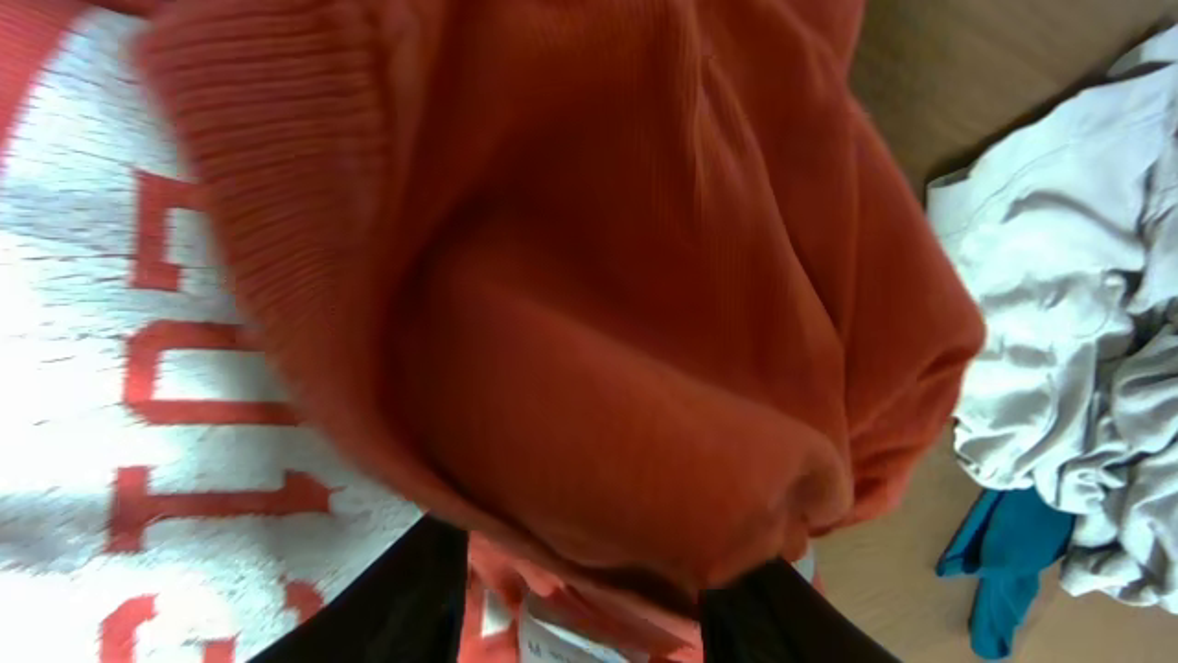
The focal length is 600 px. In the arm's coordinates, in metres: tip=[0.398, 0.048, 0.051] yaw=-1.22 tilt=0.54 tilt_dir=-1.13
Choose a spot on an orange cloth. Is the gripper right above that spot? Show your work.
Orange cloth: at (602, 297)
Going straight down, the gripper lands at: (582, 548)
Offset right in the picture ≈ 0.006 m
Offset up in the picture ≈ 0.039 m
Picture right, in the arm's axes = (cos(yaw), sin(yaw)) = (cos(-1.22), sin(-1.22)) = (0.344, -0.939)
Picture up, in the arm's axes = (-sin(yaw), cos(yaw)) = (0.939, 0.344)
Move = offset right * picture right + offset up * picture up = 0.006 * (0.344, -0.939) + 0.039 * (0.939, 0.344) = (0.039, 0.008) m
Target = tip + move = (0.398, 0.048) + (0.039, 0.008) = (0.437, 0.056) m
Length of the move = sqrt(0.039^2 + 0.008^2) = 0.040 m
Lined up (within 0.02 m)? 0.040 >= 0.02, so no
